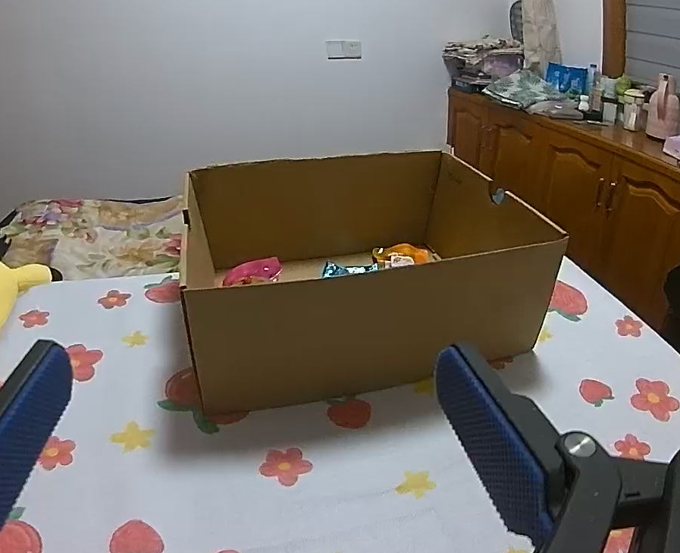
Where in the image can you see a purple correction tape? I can't spot any purple correction tape.
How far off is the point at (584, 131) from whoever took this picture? Estimated at 1.48 m.
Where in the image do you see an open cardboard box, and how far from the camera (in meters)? (366, 326), 0.33 m
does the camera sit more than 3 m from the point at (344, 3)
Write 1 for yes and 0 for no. 0
